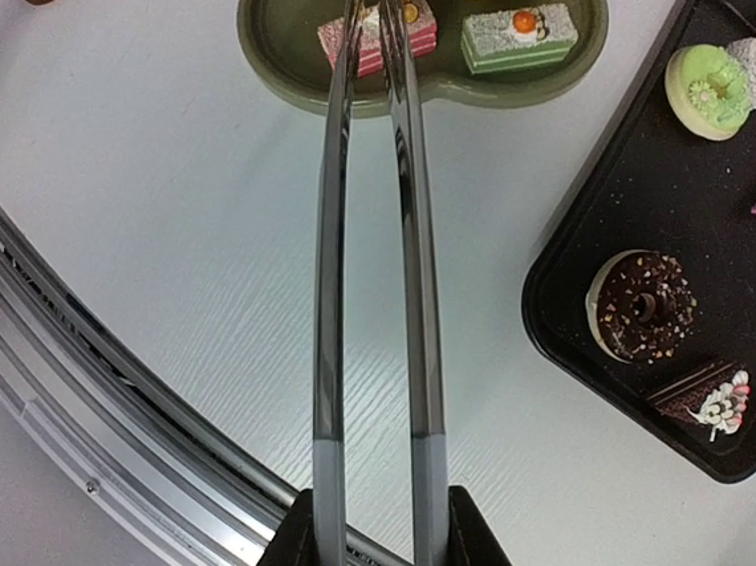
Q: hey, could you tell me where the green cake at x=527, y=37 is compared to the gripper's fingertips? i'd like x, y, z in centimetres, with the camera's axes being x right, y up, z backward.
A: (8.3, 19.4, -14.2)
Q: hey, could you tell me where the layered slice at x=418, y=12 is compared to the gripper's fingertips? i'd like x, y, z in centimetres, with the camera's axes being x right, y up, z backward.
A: (1.9, 20.8, -14.3)
